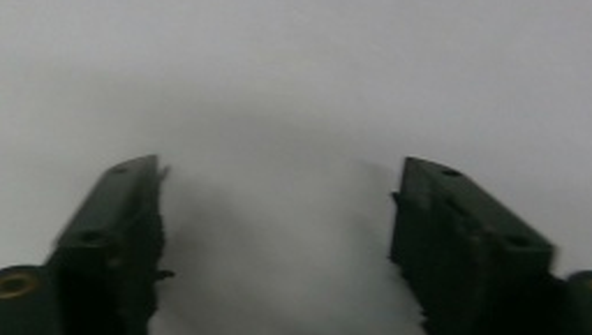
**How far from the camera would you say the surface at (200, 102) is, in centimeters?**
roughly 12.8 cm

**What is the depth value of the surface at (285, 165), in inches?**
roughly 4.8 in

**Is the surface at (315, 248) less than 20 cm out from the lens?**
yep

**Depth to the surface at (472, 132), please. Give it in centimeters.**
roughly 13.5 cm

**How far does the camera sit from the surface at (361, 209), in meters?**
roughly 0.120 m

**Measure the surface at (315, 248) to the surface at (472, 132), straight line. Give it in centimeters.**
roughly 5.3 cm

